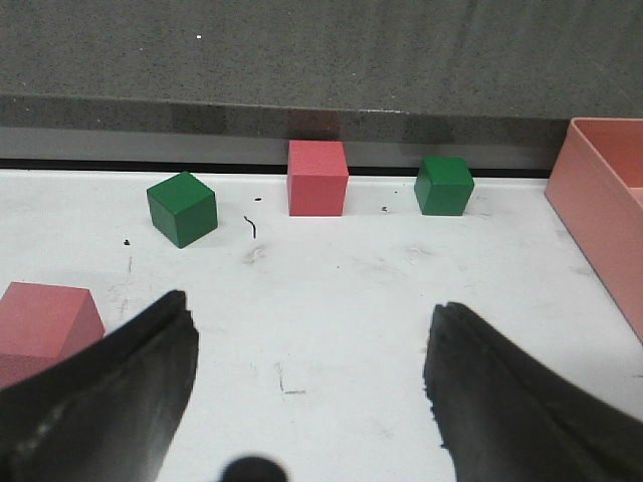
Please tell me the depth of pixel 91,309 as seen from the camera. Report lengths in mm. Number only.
391
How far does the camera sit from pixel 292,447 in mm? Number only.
369
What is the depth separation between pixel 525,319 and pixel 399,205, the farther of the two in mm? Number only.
99
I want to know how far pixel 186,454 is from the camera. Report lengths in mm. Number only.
358
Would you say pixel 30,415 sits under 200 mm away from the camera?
Yes.
